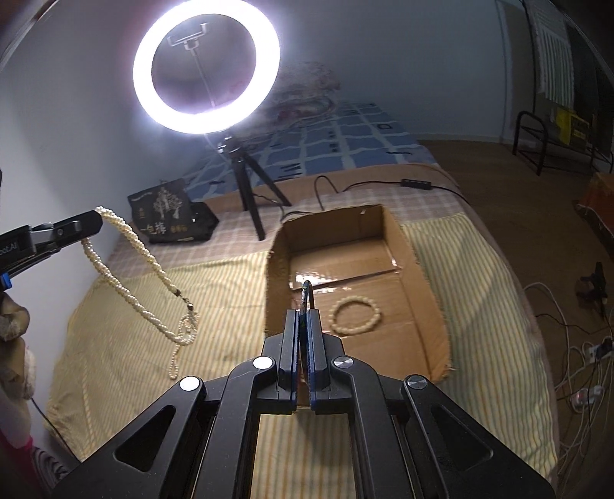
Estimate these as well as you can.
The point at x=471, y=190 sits 92.7 centimeters from the camera.
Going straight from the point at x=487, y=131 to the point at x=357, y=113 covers 122.4 centimeters.
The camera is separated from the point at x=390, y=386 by 6.7 centimeters.
